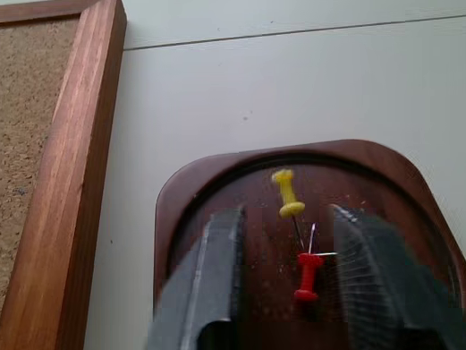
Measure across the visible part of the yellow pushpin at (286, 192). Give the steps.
True span: about 1.6 cm
Edge pixels: (280, 169), (293, 215)
Apparent span = sqrt((293 - 280)^2 + (215 - 169)^2) = 48 px
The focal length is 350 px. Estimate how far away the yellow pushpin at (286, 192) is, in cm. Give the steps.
Depth = focal length * true span / apparent span = 350 * 1.6 / 48 = 11.7 cm
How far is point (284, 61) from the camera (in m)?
0.174
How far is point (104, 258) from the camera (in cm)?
11.9
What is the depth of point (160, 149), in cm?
14.3
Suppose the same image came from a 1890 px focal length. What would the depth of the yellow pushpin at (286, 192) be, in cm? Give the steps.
Depth = focal length * true span / apparent span = 1890 * 1.6 / 48 = 63.0 cm
